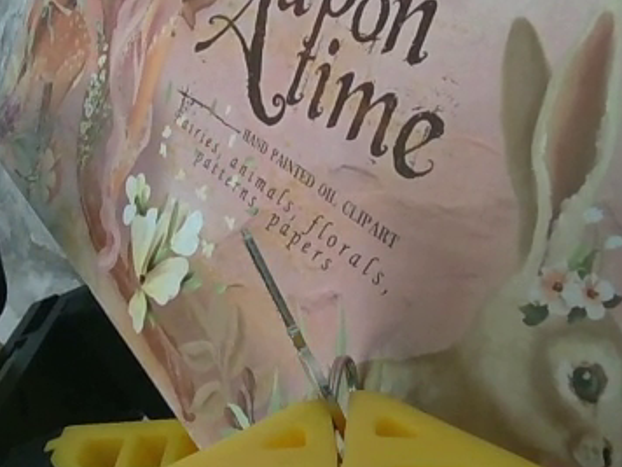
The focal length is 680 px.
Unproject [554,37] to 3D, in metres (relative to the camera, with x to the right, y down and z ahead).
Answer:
(0.031, -0.025, 0.084)

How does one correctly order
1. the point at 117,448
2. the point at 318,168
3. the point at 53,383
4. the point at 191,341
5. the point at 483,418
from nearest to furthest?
the point at 483,418
the point at 318,168
the point at 191,341
the point at 117,448
the point at 53,383

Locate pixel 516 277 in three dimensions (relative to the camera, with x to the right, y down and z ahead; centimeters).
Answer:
(2.6, 0.5, 8.6)

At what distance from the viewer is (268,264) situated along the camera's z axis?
0.404ft

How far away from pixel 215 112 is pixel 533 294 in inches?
3.12

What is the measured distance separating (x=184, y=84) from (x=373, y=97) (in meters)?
0.057

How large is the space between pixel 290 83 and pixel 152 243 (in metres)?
0.053

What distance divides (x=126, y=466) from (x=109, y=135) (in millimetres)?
79

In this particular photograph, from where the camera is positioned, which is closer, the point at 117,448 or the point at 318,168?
the point at 318,168

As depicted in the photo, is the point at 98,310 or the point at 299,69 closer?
the point at 299,69

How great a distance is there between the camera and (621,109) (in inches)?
3.04

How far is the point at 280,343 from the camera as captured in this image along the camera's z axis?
0.119m

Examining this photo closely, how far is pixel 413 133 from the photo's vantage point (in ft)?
0.330

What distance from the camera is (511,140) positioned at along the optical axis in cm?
8.8

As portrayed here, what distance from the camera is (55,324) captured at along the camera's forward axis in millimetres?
217

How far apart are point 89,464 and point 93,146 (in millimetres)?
78

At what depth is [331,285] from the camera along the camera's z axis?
11.0 cm

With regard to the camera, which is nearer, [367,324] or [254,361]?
[367,324]

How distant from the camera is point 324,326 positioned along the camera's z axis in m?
0.111

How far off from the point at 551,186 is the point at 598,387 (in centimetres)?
2.4

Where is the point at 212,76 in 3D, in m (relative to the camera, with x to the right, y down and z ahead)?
(-0.021, -0.033, 0.141)

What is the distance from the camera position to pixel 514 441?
0.086m

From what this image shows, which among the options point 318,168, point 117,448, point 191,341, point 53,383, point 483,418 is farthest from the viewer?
point 53,383
